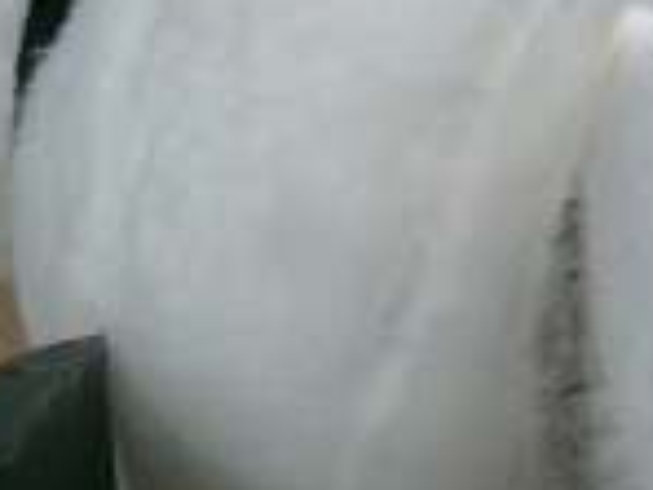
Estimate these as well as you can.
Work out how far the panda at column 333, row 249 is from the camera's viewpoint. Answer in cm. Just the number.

10.1

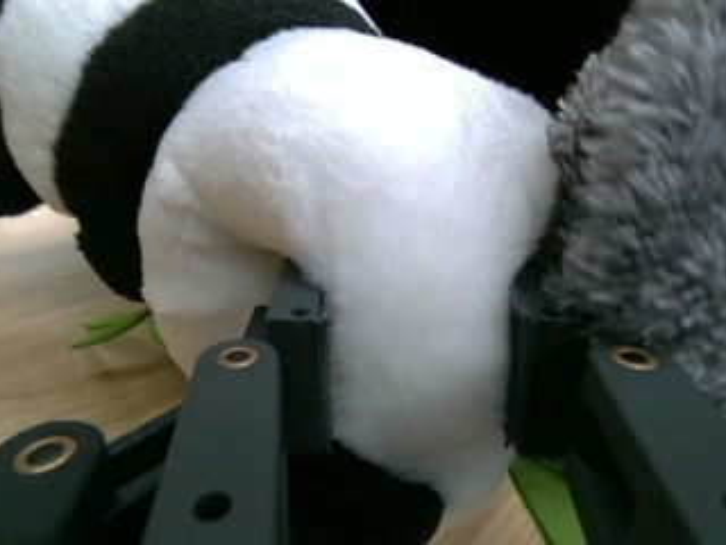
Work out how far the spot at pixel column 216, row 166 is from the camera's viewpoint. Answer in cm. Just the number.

8.8

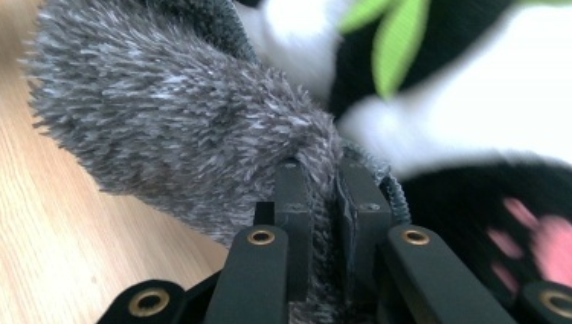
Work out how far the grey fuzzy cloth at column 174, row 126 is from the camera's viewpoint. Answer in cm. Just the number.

9.9

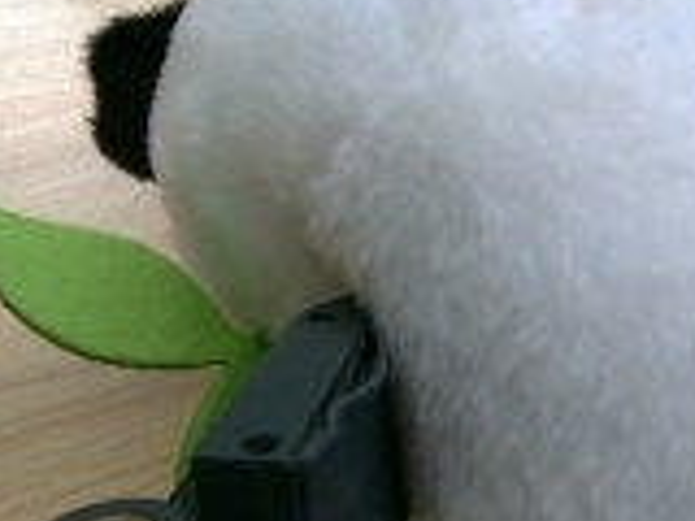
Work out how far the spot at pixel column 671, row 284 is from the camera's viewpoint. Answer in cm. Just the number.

8.0

